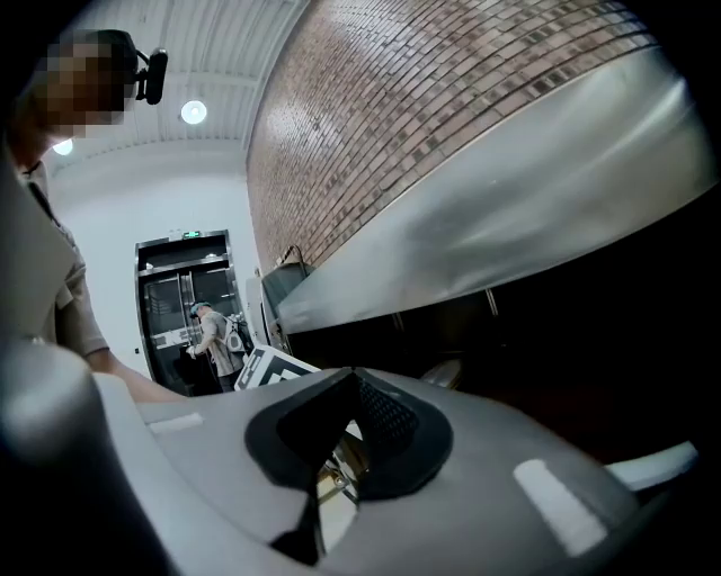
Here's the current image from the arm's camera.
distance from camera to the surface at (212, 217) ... 2669 mm.
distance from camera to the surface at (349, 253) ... 165 mm.
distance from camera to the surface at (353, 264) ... 164 mm.
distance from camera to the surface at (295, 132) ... 1210 mm.
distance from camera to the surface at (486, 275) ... 79 mm.
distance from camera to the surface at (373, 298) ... 149 mm.
